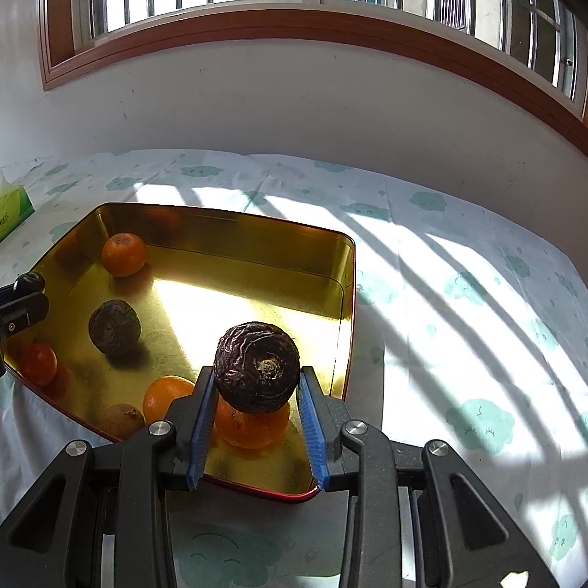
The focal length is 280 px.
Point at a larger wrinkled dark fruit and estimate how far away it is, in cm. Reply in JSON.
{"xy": [257, 359], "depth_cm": 10.8}
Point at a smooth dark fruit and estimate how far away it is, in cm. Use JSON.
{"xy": [123, 420], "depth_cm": 13.0}
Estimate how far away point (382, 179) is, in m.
0.38
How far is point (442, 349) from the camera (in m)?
0.19
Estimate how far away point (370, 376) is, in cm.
17.5
